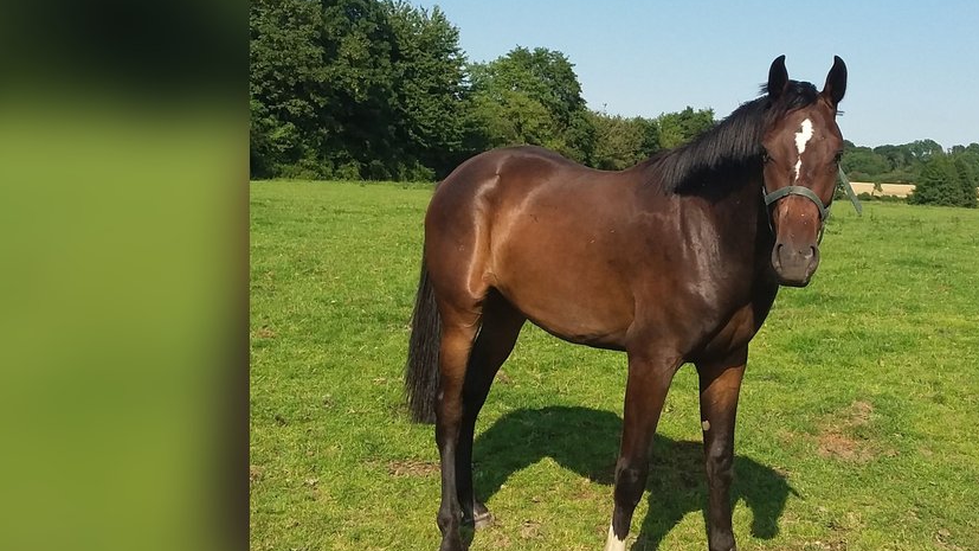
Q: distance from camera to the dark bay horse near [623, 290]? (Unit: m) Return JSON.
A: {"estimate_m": 3.40}
